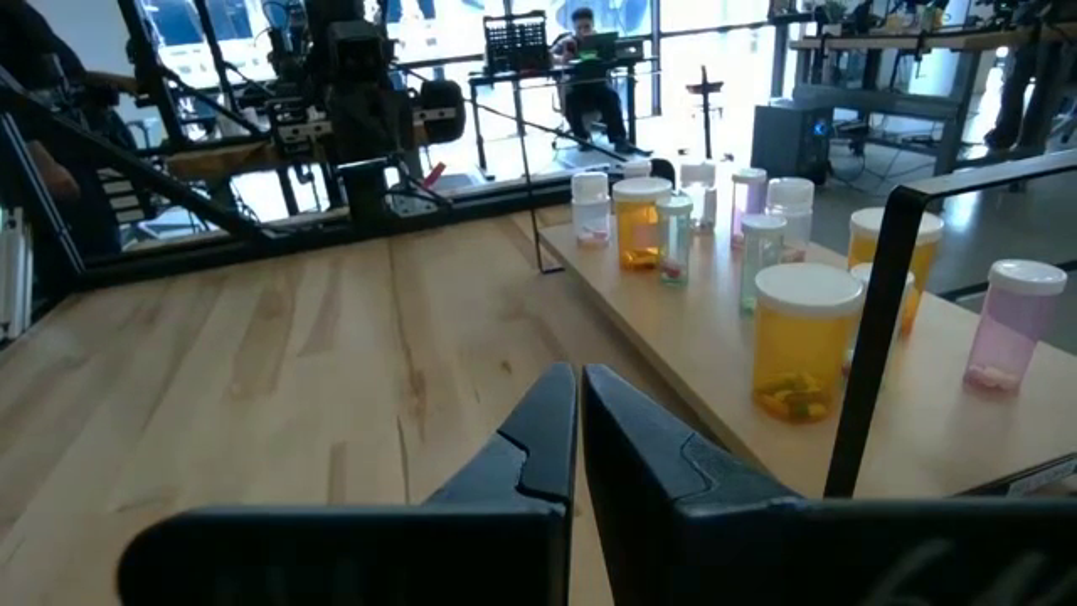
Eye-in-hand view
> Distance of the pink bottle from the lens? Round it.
The pink bottle has a depth from the camera of 10 inches.
